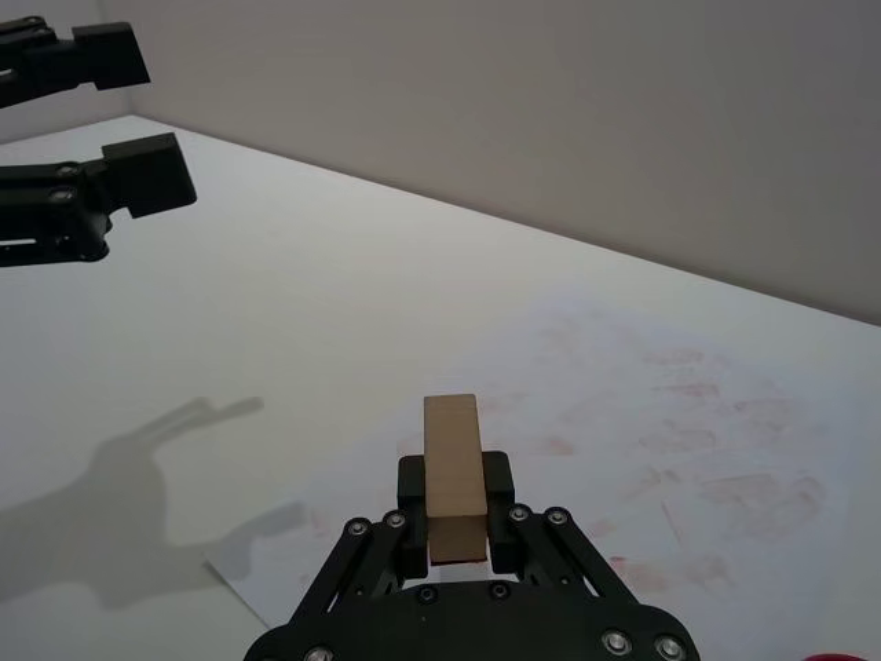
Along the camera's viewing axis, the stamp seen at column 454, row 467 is 16.8 cm out.
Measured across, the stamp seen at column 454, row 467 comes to 1.9 cm.
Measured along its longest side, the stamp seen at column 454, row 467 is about 5.2 cm.
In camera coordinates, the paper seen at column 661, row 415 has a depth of 30.7 cm.
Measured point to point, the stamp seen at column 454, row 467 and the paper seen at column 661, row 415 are 18.5 cm apart.
